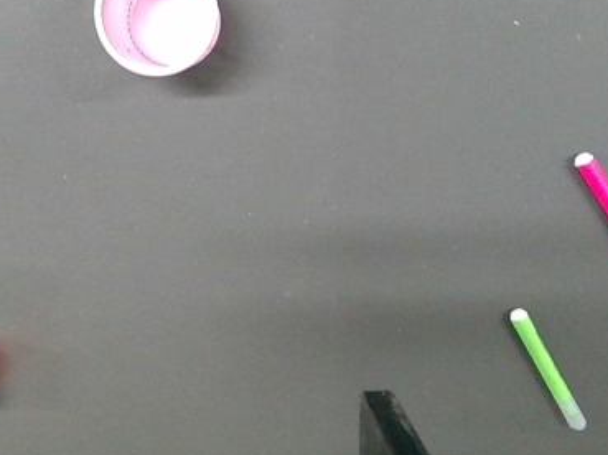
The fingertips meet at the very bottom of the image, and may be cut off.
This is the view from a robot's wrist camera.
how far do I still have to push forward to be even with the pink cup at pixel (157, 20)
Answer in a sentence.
The axial distance from the jaws to the pink cup at pixel (157, 20) is 402 mm.
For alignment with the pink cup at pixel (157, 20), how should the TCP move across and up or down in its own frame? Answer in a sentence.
The alignment correction needed for the pink cup at pixel (157, 20) in the gripper frame is 41 mm left and 176 mm up.
